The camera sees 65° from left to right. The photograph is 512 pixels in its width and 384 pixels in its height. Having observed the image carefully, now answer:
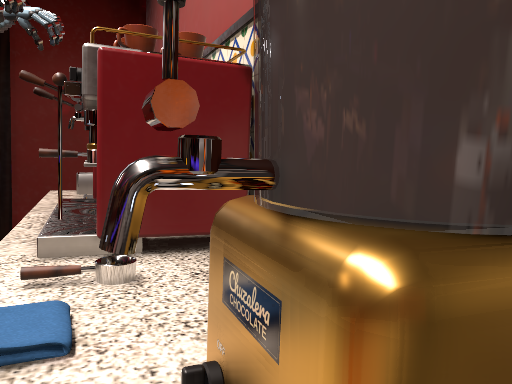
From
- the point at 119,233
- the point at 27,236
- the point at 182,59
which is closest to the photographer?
the point at 119,233

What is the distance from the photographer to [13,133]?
9.428 feet

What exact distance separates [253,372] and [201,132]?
29.46 inches

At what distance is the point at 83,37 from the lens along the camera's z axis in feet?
9.81

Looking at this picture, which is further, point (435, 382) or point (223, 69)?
point (223, 69)

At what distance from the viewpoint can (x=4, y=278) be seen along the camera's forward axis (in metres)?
0.71

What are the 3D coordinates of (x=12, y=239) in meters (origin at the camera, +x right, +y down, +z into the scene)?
(-0.619, 0.121, 1.014)

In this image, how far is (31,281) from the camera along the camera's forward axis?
69.6cm

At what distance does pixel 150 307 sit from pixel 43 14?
1117mm

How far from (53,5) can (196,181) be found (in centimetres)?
333.5

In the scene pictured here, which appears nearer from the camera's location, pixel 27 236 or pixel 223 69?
pixel 223 69

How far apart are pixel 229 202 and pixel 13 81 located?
3.16m

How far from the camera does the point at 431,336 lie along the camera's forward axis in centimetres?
14.3

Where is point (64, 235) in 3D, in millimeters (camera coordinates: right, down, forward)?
(-412, 94, 858)

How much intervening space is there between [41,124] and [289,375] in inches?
127.30

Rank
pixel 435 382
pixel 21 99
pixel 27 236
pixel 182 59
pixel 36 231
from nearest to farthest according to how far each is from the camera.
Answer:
pixel 435 382 → pixel 182 59 → pixel 27 236 → pixel 36 231 → pixel 21 99

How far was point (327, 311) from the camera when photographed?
158mm

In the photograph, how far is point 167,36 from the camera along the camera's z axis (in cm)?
20.0

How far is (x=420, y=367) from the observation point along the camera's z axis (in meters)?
0.14

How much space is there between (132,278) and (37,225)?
26.28 inches

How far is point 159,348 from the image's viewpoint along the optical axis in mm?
473

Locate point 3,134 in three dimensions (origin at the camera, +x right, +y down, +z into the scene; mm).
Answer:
(-1800, -410, 2840)

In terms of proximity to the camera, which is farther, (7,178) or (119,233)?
(7,178)
